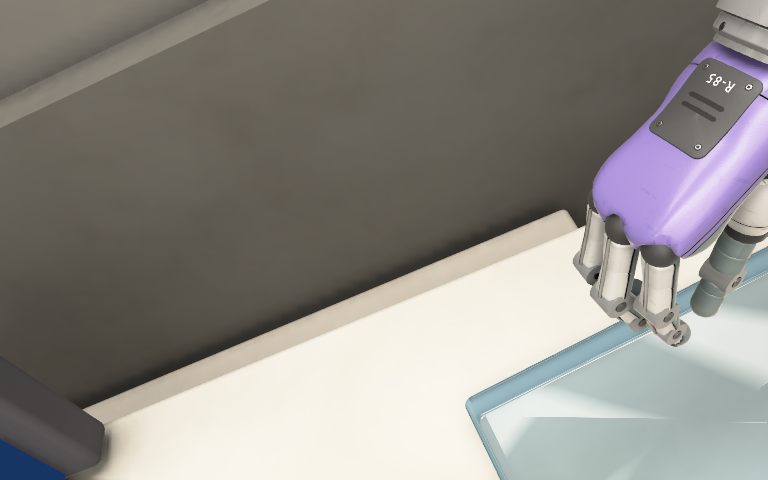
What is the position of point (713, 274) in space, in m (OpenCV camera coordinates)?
(0.177, 0.018, 0.344)

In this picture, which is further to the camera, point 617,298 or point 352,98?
point 352,98

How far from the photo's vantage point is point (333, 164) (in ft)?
3.02

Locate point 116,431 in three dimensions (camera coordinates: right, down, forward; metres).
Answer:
(-0.280, 0.200, 0.671)

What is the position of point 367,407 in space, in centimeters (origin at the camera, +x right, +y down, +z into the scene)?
(-1.5, 15.2, 58.4)

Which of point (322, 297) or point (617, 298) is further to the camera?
point (322, 297)

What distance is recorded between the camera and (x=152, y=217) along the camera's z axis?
36.10 inches

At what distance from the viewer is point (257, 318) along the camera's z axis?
3.639ft

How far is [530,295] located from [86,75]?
1.950 ft

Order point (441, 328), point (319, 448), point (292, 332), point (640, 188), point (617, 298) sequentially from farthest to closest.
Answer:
point (292, 332) → point (441, 328) → point (319, 448) → point (617, 298) → point (640, 188)

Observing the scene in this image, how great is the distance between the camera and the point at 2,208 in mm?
855

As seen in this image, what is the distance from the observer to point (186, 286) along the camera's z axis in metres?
1.02

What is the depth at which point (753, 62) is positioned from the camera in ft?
0.91

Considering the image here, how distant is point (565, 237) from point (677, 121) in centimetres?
34.3

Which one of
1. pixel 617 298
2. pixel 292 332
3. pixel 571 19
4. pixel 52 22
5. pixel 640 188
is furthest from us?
pixel 292 332

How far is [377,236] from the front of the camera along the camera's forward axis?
103.6 cm

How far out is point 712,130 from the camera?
0.28 m

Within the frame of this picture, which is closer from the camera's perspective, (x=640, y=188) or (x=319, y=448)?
(x=640, y=188)

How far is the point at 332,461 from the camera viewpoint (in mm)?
562

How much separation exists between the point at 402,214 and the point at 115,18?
484 mm

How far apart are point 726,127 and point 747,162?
17 mm

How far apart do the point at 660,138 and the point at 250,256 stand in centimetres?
79.0

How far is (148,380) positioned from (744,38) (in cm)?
111.5
